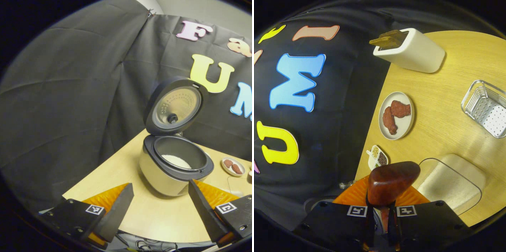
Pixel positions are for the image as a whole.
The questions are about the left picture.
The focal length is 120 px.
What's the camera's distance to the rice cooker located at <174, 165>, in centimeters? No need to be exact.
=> 29
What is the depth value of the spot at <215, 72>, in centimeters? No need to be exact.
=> 59
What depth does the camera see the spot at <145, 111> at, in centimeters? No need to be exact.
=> 39
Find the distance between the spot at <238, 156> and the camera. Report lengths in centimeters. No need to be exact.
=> 63
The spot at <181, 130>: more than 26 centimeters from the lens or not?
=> yep
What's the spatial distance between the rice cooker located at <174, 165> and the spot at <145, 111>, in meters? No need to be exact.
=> 0.23
